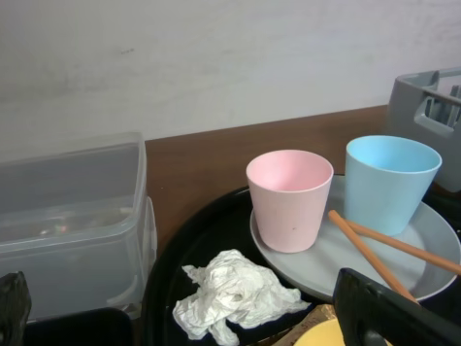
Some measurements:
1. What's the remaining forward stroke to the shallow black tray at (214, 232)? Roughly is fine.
22 centimetres.
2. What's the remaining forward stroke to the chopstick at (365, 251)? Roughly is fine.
14 centimetres.
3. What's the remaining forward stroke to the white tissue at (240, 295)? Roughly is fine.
11 centimetres.
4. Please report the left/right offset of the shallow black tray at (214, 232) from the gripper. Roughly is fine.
3 centimetres to the right.
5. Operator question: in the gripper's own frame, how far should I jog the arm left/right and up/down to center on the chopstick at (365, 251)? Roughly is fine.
16 centimetres to the right and 10 centimetres down.
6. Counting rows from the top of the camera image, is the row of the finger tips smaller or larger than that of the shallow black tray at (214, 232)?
Larger.
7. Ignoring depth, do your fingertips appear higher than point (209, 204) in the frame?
No.
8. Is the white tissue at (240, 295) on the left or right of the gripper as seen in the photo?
Right.
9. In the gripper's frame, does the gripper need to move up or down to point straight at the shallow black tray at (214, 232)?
Down.
